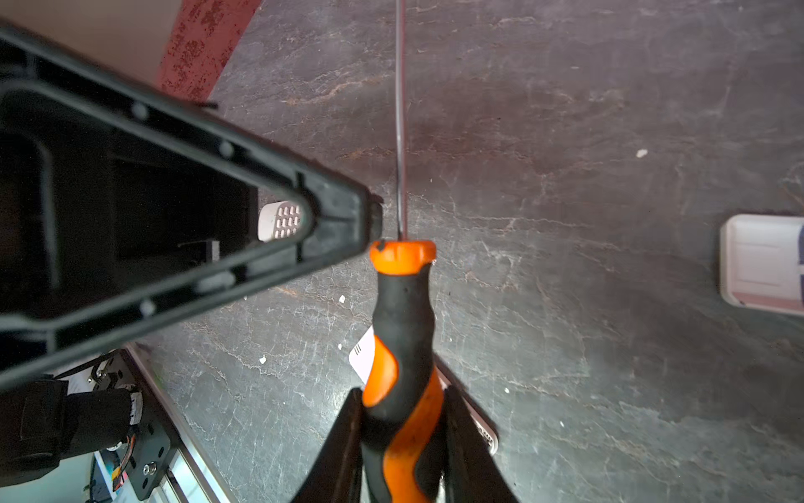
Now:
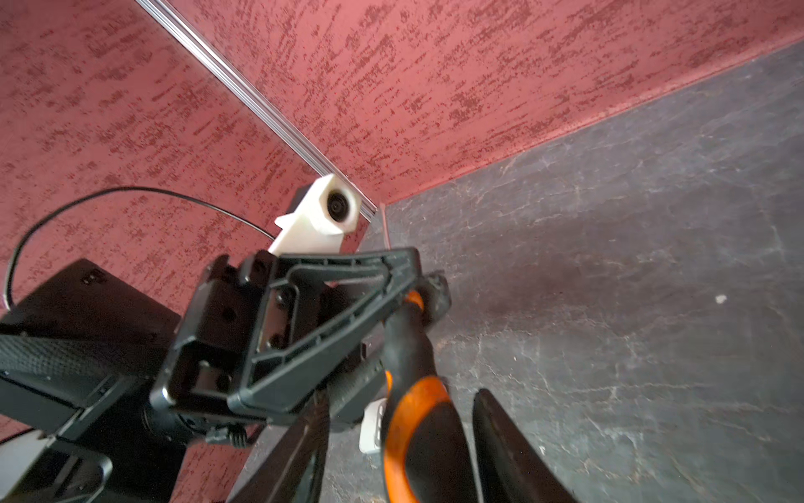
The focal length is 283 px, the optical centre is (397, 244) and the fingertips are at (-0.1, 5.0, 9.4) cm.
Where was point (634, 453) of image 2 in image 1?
[508, 271]
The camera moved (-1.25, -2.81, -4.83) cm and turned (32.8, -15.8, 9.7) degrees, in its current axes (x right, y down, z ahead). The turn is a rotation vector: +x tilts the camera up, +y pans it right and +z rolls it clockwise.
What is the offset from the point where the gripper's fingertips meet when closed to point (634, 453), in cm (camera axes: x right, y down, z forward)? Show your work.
Match in image 1: (508, 271)
Lens distortion: small
Corrected for the turn = (508, 271) rotated by (-32.8, 15.8, -9.7) degrees = (686, 454)
Parallax in x = 686 - 634 = 52 px
Pixels from centre = 686 - 397 = 289 px
Depth = (focal length × move right - pixels from centre × move ahead) / parallax = (283 × (-1.25) - 289 × (-4.83)) / 52 = (-353.75 - (-1395.87)) / 52 = 1042.12 / 52 = 20.0 cm
Right of the camera ≈ 16.8 cm
Down from the camera ≈ 13.9 cm
From the fingertips = (right, down, depth) - fingertips = (16.8, 13.9, 20.0) - (-0.1, 5.0, 9.4) = (16.9, 8.9, 10.6) cm
Between the fingers? no
